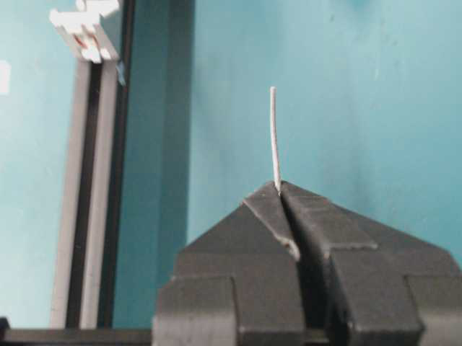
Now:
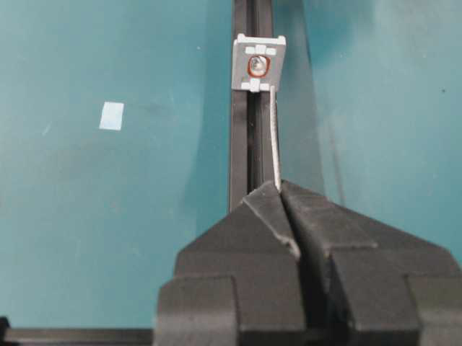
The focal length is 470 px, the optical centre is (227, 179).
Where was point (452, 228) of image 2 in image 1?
[307, 175]
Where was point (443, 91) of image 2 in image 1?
[331, 21]
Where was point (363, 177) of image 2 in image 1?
[229, 127]
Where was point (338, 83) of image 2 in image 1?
[220, 22]
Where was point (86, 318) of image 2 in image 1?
out of view
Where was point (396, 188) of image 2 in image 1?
[260, 136]
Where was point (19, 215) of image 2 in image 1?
out of view
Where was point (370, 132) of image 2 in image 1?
[244, 77]
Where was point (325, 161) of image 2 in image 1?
[195, 111]
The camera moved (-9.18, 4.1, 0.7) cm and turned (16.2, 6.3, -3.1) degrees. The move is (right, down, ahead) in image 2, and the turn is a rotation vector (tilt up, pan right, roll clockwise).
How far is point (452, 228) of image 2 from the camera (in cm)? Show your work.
Match in image 1: (307, 175)
Lens distortion: small
Corrected for the turn = (307, 175) rotated by (-16.2, -6.3, 3.1) degrees = (253, 314)
Shift in x = 253 - 452 = -199 px
Pixels from centre = 253 - 227 = 26 px
Depth = (focal length * move right - pixels from centre * move ahead) / shift = (470 * (-9.18) - 26 * 0.7) / (-199) = (-4314.6 - 18.2) / (-199) = -4332.8 / (-199) = 21.8 cm
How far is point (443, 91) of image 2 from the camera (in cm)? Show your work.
Match in image 1: (331, 21)
Lens distortion: small
Corrected for the turn = (331, 21) rotated by (-16.2, -6.3, 3.1) degrees = (278, 165)
Shift in x = 278 - 443 = -165 px
Pixels from centre = 278 - 227 = 51 px
Depth = (focal length * move right - pixels from centre * move ahead) / shift = (470 * (-9.18) - 51 * 0.7) / (-165) = (-4314.6 - 35.7) / (-165) = -4350.3 / (-165) = 26.4 cm
